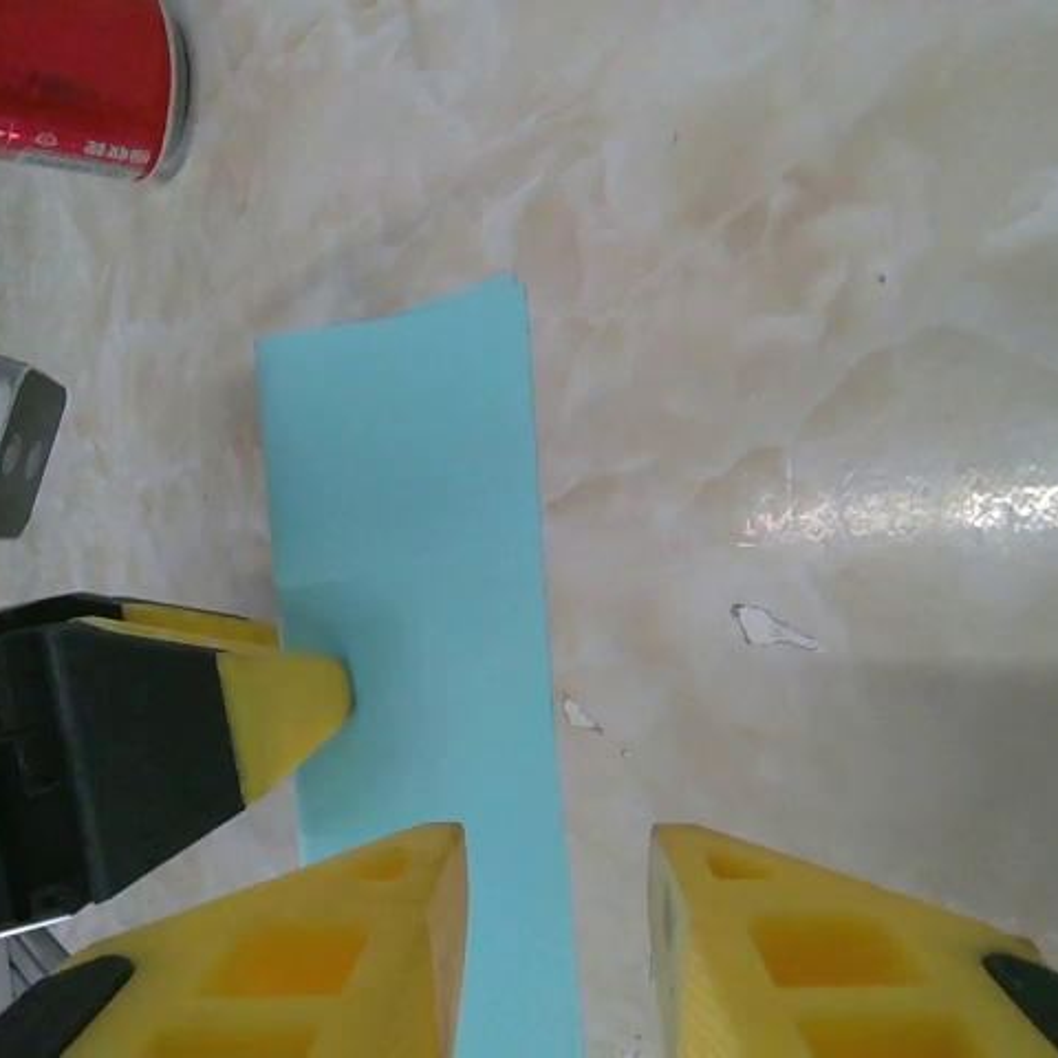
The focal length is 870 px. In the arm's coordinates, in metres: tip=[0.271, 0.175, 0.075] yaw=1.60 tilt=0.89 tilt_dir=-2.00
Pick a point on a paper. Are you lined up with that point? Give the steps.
Paper: at (400, 419)
Spot straight below the gripper: (864, 731)
Gap right in the image: about -0.127 m
Gap up in the image: about 0.053 m
Image right, in the arm's axes = (cos(yaw), sin(yaw)) = (cos(1.60), sin(1.60)) = (-0.029, 1.000)
Image up, in the arm's axes = (-sin(yaw), cos(yaw)) = (-1.000, -0.029)
Move = gap right * image right + gap up * image up = -0.127 * (-0.029, 1.000) + 0.053 * (-1.000, -0.029) = (-0.049, -0.129) m
Goal = tip + move = (0.271, 0.175) + (-0.049, -0.129) = (0.222, 0.046) m
Distance to move = sqrt((-0.049)^2 + (-0.129)^2) = 0.138 m
Lined up (within 0.02 m)? 0.138 >= 0.02, so no
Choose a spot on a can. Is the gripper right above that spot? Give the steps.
Can: at (60, 87)
Spot straight below the gripper: (864, 731)
Gap right in the image: about -0.246 m
Gap up in the image: about 0.160 m
Image right, in the arm's axes = (cos(yaw), sin(yaw)) = (cos(1.60), sin(1.60)) = (-0.029, 1.000)
Image up, in the arm's axes = (-sin(yaw), cos(yaw)) = (-1.000, -0.029)
Move = gap right * image right + gap up * image up = -0.246 * (-0.029, 1.000) + 0.160 * (-1.000, -0.029) = (-0.153, -0.251) m
Goal = tip + move = (0.271, 0.175) + (-0.153, -0.251) = (0.118, -0.076) m
Distance to move = sqrt((-0.153)^2 + (-0.251)^2) = 0.294 m
Lined up (within 0.02 m)? 0.294 >= 0.02, so no
